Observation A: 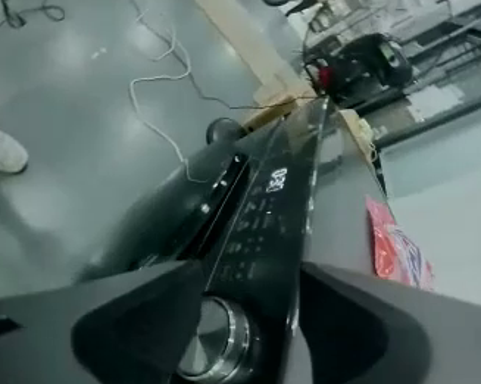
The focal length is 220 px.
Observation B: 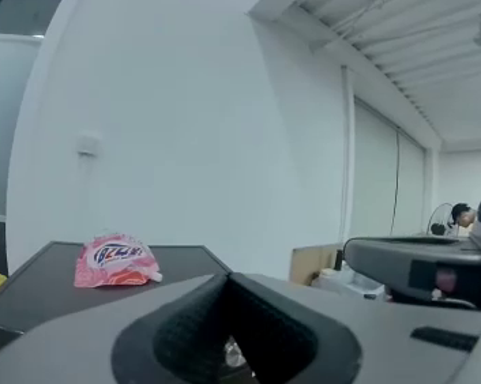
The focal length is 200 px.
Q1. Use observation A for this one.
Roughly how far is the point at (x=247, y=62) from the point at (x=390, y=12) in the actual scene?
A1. 4.06 m

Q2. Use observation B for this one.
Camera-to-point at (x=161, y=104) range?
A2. 0.94 m

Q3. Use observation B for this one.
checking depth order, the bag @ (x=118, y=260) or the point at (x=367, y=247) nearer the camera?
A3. The point at (x=367, y=247)

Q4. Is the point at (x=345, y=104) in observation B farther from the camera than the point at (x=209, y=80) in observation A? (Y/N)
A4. Y

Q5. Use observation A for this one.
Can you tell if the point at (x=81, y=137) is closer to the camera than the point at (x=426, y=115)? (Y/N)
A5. Y

